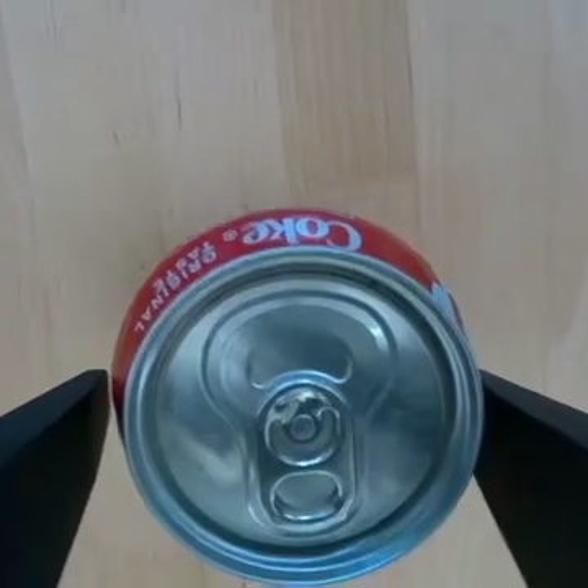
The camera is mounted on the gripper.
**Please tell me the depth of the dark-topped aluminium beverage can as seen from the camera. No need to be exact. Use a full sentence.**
Measured from the camera, the dark-topped aluminium beverage can is 88 millimeters away.

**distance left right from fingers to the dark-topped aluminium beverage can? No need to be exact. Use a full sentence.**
Lining my fingers up with the dark-topped aluminium beverage can takes a sideways move of 2 millimeters right.

